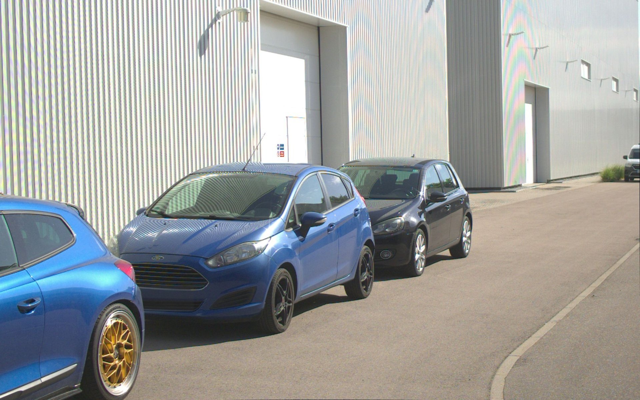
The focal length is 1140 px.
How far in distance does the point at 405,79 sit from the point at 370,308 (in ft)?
60.5

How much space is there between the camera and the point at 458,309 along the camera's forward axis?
11.8 m

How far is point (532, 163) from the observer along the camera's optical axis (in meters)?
46.3

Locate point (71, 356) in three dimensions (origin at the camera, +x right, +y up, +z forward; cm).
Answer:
(-142, -92, 661)

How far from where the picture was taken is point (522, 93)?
44.5 meters

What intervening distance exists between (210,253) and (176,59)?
8.81 metres

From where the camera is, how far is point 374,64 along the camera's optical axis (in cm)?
2721

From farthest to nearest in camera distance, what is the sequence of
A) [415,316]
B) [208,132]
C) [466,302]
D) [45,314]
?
[208,132] → [466,302] → [415,316] → [45,314]

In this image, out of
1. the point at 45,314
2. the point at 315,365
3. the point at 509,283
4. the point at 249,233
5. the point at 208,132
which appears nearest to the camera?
the point at 45,314

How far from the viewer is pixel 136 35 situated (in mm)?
16729

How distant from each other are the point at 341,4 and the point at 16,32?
1194cm

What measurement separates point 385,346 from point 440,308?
2419mm

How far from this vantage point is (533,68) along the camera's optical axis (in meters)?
46.6

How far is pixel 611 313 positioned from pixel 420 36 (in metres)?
20.6

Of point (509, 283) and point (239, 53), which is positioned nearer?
point (509, 283)

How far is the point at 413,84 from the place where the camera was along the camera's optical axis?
30233 mm

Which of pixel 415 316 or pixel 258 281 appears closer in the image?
pixel 258 281

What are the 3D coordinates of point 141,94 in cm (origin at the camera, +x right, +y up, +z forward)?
(-260, 149, 1688)

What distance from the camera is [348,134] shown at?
26.2m

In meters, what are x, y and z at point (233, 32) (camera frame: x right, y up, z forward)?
(-1.47, 2.82, 19.90)

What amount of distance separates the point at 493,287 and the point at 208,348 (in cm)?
526

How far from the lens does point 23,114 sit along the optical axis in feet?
46.5

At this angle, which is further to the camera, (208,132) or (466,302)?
(208,132)
